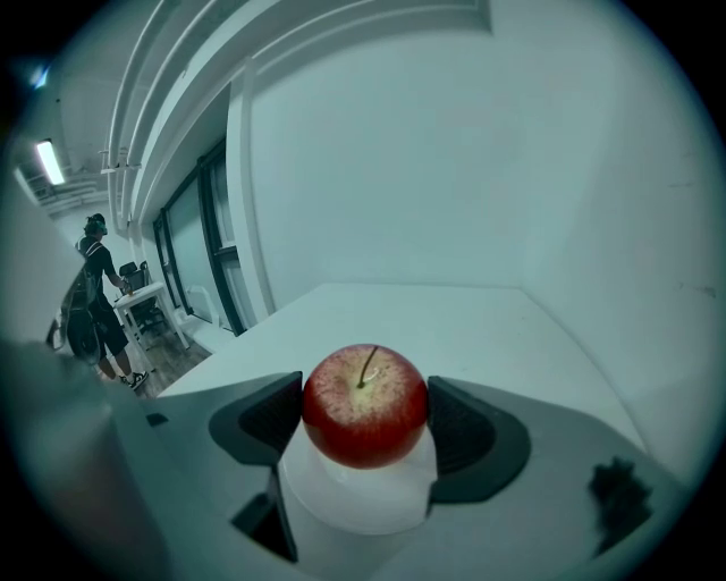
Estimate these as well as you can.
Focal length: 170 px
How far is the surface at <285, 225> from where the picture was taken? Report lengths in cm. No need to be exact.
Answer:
approximately 58 cm
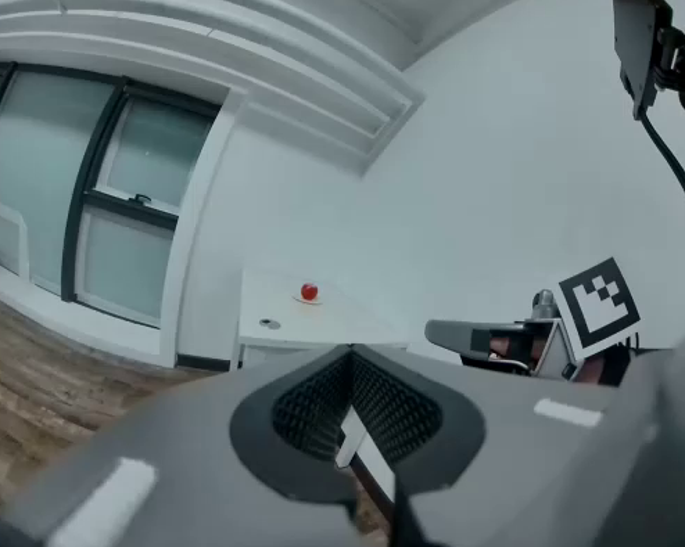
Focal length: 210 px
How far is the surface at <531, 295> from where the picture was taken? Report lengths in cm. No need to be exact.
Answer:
approximately 47 cm
